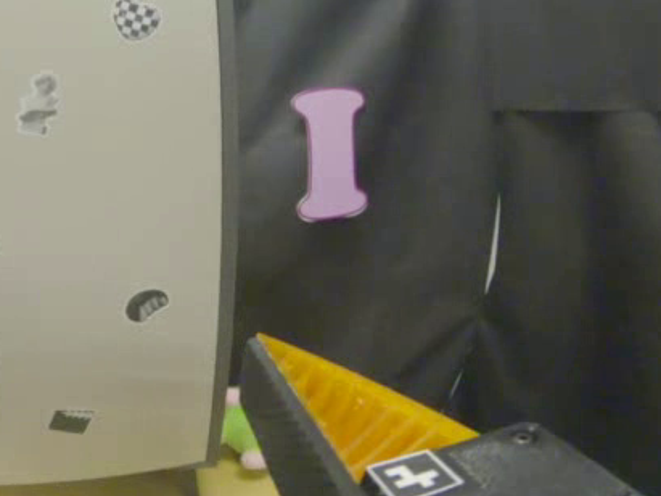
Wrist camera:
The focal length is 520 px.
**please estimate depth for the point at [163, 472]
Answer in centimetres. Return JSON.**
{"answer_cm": 72.5}

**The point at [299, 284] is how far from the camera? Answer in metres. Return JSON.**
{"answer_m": 1.122}

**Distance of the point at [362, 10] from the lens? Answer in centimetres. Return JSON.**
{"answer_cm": 100.2}

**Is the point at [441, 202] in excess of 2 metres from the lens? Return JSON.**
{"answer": false}

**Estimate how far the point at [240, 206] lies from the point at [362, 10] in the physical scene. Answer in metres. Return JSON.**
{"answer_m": 0.541}

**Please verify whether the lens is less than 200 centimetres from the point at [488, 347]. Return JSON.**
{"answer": true}

